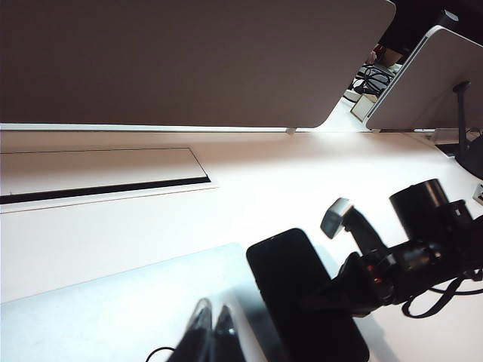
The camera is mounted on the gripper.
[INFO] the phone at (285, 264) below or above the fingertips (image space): Above
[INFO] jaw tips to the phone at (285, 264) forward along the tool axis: 9.7in
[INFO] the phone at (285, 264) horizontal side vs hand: Right
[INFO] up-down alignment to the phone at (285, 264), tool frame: Down: 8.1in
